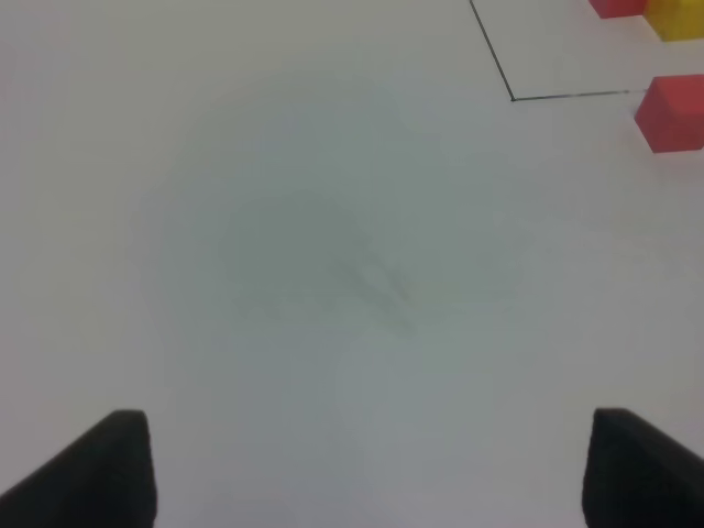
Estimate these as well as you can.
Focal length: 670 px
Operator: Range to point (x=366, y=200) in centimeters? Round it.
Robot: Roughly 46 centimetres
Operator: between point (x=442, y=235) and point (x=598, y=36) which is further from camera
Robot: Point (x=598, y=36)
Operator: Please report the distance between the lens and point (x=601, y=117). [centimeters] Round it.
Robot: Roughly 54 centimetres
